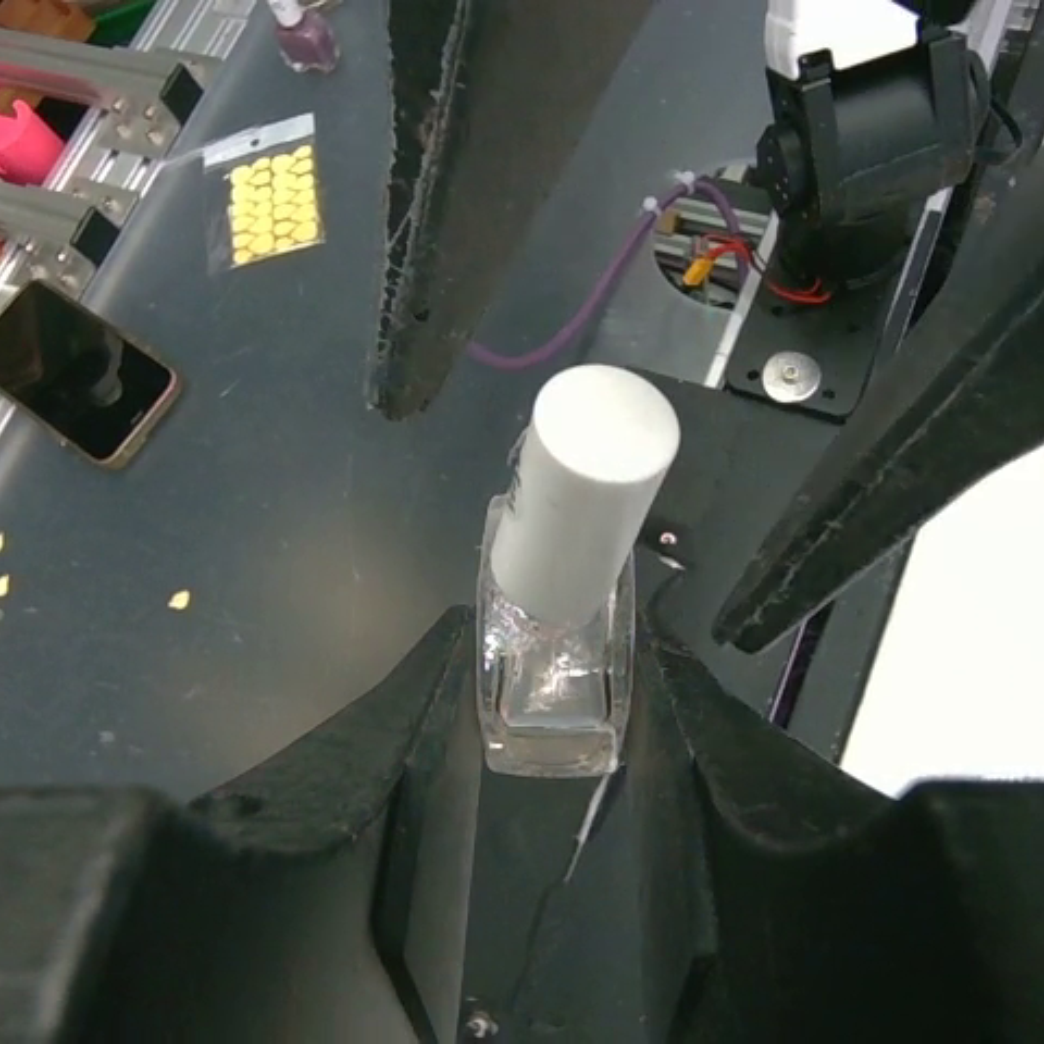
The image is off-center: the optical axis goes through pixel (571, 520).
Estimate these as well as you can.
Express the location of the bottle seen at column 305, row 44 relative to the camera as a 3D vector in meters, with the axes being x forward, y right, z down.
0.624, -0.177, -0.317
